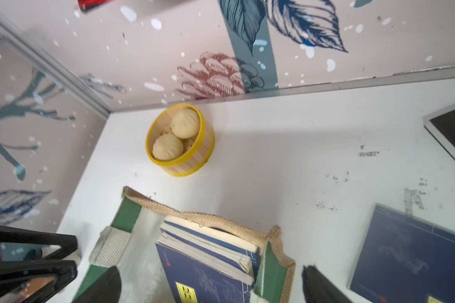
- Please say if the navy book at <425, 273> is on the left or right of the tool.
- right
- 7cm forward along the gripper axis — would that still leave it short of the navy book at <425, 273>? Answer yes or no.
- yes
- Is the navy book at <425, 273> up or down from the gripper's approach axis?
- down
